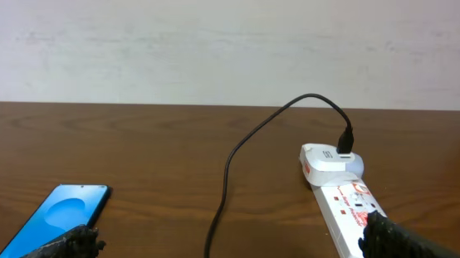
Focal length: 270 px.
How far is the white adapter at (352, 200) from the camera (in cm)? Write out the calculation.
Real size: about 6.3 cm
Edge pixels: (322, 214), (370, 193)
Size in the image = sqrt((370 - 322)^2 + (214 - 193)^2) = 52 px
Distance from the camera = focal length * real size / size in the image = 270 * 6.3 / 52 = 32.7 cm
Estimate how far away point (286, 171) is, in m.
0.404
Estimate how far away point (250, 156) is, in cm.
43.7
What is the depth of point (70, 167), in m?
0.413
